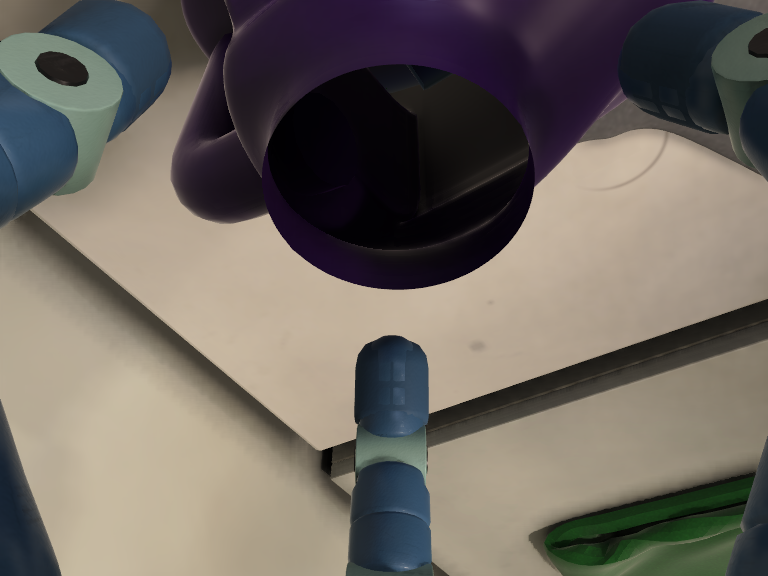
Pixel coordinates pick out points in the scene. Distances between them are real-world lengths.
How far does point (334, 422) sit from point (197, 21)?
0.430 metres

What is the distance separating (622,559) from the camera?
2.190 feet

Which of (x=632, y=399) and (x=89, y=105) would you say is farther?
(x=632, y=399)

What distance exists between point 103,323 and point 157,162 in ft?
0.487

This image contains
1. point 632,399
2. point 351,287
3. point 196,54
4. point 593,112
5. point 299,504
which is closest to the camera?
point 593,112

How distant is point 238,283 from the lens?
19.61 inches

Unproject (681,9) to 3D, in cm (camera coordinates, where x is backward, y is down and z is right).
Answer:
(-10.6, -4.3, 4.6)

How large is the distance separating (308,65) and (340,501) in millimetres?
629

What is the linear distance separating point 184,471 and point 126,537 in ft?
0.248

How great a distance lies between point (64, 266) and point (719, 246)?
0.462m

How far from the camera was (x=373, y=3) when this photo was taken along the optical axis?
124 millimetres

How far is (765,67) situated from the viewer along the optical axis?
8.9 cm

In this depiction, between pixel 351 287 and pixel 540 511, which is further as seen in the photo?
pixel 540 511

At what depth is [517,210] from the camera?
0.141 meters

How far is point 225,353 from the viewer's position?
1.813 feet

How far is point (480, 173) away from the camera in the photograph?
202 millimetres

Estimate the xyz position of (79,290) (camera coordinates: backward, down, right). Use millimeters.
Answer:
(-499, 2, -223)

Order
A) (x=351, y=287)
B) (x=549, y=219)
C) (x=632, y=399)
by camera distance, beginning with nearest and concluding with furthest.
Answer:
(x=549, y=219) < (x=351, y=287) < (x=632, y=399)

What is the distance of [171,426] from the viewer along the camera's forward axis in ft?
1.736

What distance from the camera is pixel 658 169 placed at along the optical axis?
0.425 metres

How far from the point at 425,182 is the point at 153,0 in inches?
8.89

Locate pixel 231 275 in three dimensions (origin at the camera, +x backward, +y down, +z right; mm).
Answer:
(-493, -9, -110)

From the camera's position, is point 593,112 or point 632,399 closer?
point 593,112
